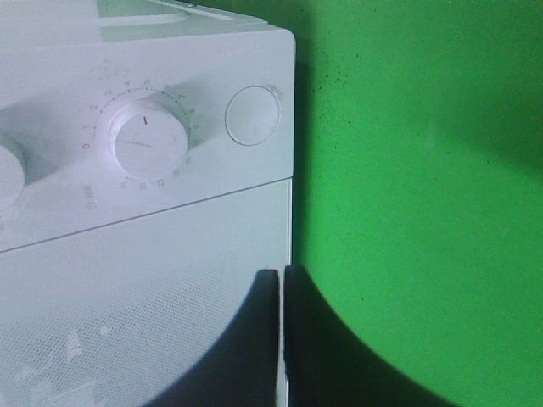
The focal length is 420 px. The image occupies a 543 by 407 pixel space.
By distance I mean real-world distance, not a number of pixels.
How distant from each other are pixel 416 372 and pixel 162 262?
0.502 feet

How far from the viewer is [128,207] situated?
0.751 ft

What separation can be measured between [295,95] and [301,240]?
4.11 inches

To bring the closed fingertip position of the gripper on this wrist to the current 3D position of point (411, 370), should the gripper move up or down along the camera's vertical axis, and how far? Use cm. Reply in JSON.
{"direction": "down", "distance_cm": 6.4}

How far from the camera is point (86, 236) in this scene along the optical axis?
225 millimetres

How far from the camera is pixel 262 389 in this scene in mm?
62

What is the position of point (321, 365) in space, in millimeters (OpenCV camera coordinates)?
(8, 30, 73)

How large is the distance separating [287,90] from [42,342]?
19.8 centimetres

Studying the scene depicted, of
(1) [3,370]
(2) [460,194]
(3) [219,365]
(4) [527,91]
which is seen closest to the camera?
(3) [219,365]

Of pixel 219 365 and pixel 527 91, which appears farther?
pixel 527 91

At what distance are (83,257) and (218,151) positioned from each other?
9.2cm

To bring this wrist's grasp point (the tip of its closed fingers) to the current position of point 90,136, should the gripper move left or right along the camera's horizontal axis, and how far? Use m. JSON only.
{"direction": "left", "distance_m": 0.088}

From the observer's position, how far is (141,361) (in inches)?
10.83

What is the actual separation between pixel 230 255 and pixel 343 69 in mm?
135

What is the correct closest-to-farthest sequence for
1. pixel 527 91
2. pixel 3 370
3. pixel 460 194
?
pixel 527 91
pixel 460 194
pixel 3 370

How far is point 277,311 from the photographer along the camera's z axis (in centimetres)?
9.3

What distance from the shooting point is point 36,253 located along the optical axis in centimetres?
21.6

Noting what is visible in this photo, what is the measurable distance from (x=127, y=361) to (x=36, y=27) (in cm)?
19.9

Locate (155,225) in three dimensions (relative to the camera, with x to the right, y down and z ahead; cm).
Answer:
(-6.6, 2.1, 24.2)

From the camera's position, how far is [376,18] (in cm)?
20.1

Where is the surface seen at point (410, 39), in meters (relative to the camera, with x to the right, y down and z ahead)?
(0.058, -0.063, 0.181)

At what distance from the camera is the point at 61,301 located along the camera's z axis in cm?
23.3

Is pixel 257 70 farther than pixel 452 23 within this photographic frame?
Yes

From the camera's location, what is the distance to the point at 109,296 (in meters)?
0.247

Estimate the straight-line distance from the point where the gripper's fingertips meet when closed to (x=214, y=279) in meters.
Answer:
0.165

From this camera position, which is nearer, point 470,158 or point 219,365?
point 219,365

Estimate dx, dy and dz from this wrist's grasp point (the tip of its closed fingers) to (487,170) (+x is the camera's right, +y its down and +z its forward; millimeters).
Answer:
(81, -38, 42)
